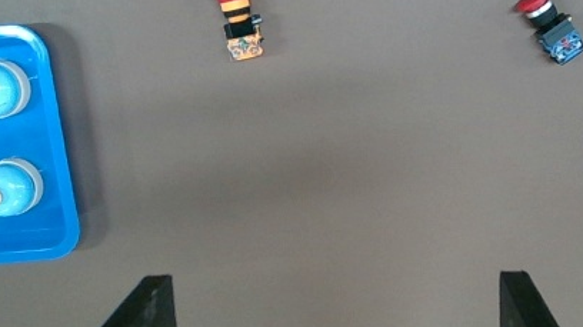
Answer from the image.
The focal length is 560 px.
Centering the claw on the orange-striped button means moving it 12.3 cm to the left and 7.4 cm up.
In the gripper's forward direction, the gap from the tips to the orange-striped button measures 42.2 cm.
